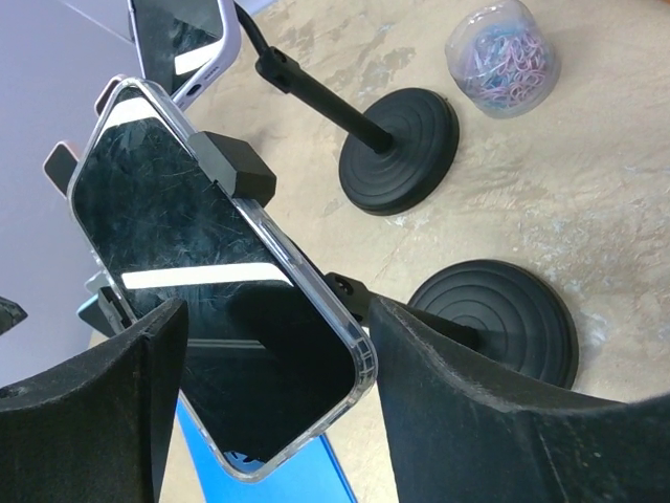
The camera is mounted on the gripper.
How far is the phone at (x=190, y=245) from the end of the gripper fingers? Answer: Approximately 38 mm.
